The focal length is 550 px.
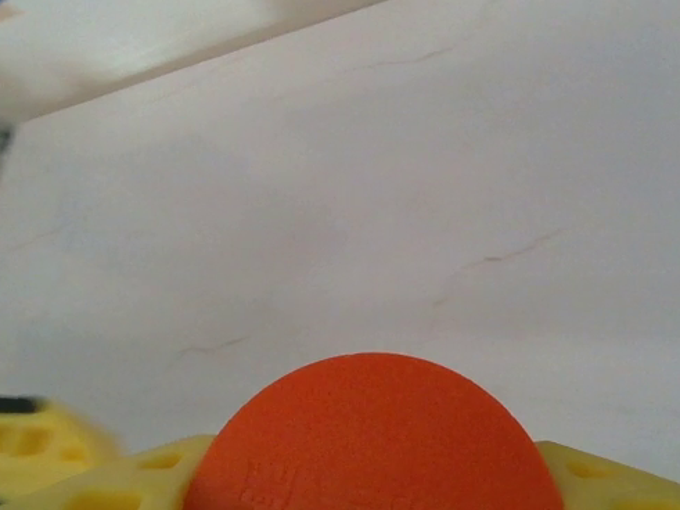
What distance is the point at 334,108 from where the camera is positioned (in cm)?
43.9

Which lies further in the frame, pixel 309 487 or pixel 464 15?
pixel 464 15

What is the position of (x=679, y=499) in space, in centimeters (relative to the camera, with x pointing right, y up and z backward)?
(4.4, -3.2, -6.6)

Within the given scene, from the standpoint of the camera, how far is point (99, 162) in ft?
1.980

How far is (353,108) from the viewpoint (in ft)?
1.400

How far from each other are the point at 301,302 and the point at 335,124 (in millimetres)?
145

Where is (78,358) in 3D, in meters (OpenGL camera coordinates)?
(-0.241, -0.095, -0.509)

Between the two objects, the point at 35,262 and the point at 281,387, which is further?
the point at 35,262

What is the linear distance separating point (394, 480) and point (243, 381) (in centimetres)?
34.2

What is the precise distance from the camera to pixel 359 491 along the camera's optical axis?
0.068 meters

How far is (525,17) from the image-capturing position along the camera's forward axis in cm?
36.8

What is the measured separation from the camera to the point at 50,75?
0.652 m

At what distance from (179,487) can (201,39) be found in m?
0.553

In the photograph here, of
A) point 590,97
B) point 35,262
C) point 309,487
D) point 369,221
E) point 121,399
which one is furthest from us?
point 35,262

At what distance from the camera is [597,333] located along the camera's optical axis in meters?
0.277

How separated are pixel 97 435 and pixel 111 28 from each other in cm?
49.4

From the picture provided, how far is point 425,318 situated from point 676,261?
14.1 cm

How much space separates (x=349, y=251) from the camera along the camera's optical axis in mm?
383

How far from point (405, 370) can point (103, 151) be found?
23.87 inches

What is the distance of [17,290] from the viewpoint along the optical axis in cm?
60.7

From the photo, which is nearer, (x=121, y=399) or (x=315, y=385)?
(x=315, y=385)

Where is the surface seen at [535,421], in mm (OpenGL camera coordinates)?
(103, -88, -279)

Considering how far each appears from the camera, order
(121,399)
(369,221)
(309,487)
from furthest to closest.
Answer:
(121,399) > (369,221) > (309,487)
